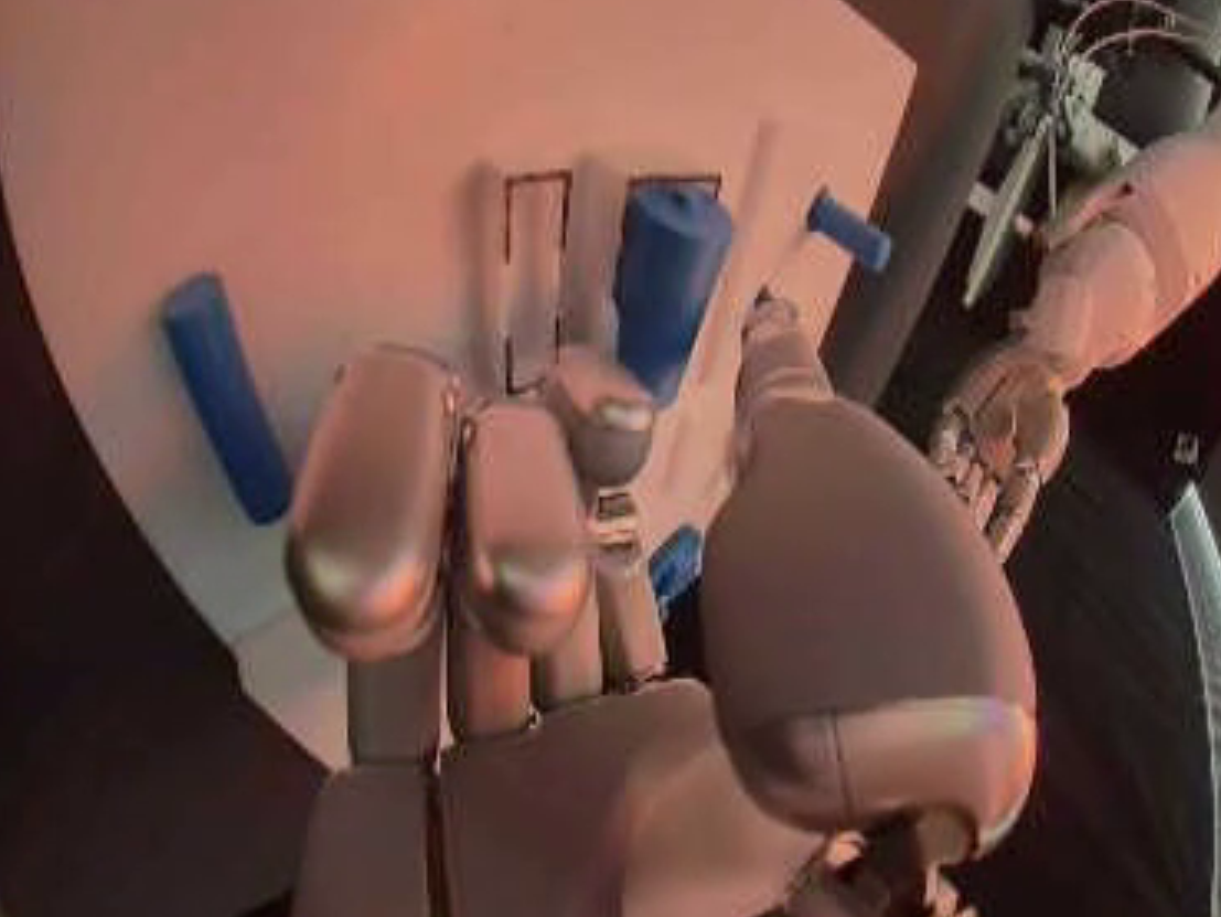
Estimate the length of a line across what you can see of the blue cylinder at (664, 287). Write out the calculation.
Real size ≈ 2.8 cm
Endpoints: (617, 279), (711, 295)
Size in the image = sqrt((711 - 617)^2 + (295 - 279)^2) = 95 px
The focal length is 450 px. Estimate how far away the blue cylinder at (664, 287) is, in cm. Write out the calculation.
Distance = focal length * real size / size in the image = 450 * 2.8 / 95 = 13.3 cm
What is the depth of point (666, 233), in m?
0.117
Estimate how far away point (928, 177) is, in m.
0.361
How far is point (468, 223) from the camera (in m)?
0.106
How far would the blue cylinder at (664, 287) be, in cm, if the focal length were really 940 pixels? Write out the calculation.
Distance = focal length * real size / size in the image = 940 * 2.8 / 95 = 27.7 cm
